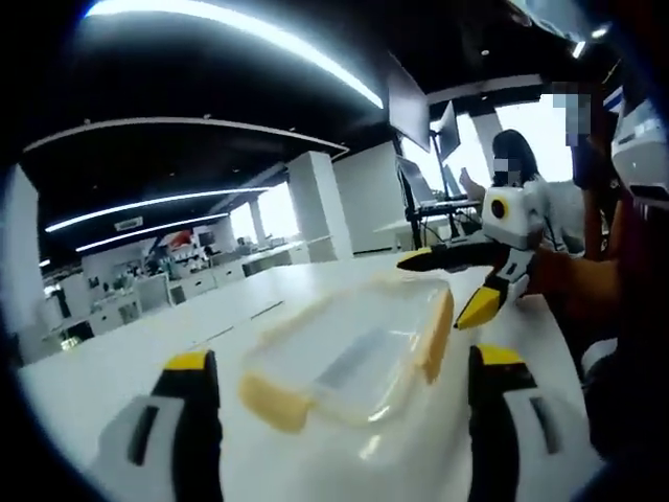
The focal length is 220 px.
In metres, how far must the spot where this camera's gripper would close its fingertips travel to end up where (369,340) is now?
0.189

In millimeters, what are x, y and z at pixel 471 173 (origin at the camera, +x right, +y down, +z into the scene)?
(2915, -1700, 4036)

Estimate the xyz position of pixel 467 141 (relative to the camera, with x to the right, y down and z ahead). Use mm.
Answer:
(2851, -2418, 3891)

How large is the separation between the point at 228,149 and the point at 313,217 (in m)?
2.307

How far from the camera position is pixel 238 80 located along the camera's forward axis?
184.2cm

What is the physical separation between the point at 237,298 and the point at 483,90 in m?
4.987

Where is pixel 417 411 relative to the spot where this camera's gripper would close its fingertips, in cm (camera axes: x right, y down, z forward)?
(6.9, 8.9, 2.0)

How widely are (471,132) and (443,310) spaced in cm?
536.1

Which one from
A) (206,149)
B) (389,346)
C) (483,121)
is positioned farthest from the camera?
(483,121)

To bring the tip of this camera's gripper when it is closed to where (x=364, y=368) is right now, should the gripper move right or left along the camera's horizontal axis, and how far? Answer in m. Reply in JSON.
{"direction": "right", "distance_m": 0.031}

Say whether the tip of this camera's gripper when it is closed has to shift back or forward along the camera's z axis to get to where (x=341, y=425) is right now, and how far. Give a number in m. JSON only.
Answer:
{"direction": "forward", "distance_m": 0.025}

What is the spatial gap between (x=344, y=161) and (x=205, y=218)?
4562 millimetres

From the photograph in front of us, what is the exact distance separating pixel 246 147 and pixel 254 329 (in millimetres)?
4137

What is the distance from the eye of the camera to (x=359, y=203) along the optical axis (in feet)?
17.910

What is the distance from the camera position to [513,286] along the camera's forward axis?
153mm

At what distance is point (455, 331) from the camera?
24.8 centimetres

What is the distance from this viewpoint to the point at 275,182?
578.1 centimetres

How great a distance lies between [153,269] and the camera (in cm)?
444.5

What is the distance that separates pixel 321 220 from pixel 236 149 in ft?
7.527

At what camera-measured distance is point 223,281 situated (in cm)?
228.7

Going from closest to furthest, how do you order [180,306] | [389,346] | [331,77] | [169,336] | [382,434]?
1. [382,434]
2. [389,346]
3. [169,336]
4. [180,306]
5. [331,77]

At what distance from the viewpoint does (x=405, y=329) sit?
0.292 meters

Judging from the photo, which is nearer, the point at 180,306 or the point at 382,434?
the point at 382,434

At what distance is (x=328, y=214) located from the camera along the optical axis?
15.296 feet

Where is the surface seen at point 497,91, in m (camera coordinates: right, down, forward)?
(3.172, -3.203, 2.692)

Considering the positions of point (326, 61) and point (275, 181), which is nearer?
point (326, 61)

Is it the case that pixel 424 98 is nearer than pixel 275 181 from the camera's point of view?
Yes
